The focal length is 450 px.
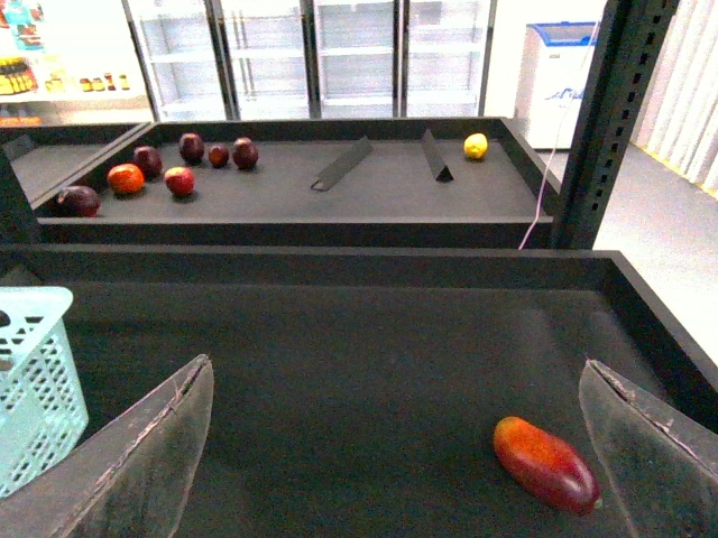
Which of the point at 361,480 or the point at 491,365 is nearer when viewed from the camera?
the point at 361,480

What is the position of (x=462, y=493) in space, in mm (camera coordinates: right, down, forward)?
(114, 241, 488)

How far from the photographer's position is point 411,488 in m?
0.496

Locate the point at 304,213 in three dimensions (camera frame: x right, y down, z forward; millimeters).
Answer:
(-132, -147, 1081)

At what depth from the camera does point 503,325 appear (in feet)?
2.389

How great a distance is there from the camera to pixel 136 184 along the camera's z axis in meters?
1.211

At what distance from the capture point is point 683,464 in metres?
0.071

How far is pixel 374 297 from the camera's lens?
0.798 m

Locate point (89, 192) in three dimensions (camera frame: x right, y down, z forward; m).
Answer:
(-0.654, -0.199, 1.073)

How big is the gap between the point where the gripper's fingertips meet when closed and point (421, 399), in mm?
529

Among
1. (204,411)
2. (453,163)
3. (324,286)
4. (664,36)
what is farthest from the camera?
(453,163)

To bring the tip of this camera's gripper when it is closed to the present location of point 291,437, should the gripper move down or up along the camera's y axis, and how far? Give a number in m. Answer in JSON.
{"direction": "down", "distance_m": 0.182}

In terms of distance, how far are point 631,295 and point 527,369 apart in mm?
221

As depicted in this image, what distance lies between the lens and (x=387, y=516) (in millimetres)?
472

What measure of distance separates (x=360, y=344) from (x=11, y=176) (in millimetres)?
743

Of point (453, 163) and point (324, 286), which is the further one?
point (453, 163)

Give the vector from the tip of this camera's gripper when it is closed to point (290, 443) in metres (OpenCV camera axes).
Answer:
(-0.094, 0.187, 0.452)

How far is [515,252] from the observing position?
30.91 inches

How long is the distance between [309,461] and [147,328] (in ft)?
1.253

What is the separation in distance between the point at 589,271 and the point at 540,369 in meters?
0.241

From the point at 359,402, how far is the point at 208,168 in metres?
1.013

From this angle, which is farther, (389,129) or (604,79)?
(389,129)

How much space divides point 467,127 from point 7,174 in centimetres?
125.2

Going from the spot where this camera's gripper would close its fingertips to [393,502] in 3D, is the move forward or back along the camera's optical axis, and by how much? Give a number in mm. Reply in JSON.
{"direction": "forward", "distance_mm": 384}

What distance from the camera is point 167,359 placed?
0.679m

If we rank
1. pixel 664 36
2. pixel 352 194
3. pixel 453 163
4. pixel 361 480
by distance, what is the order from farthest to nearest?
pixel 453 163 → pixel 352 194 → pixel 664 36 → pixel 361 480

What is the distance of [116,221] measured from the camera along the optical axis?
0.941 meters
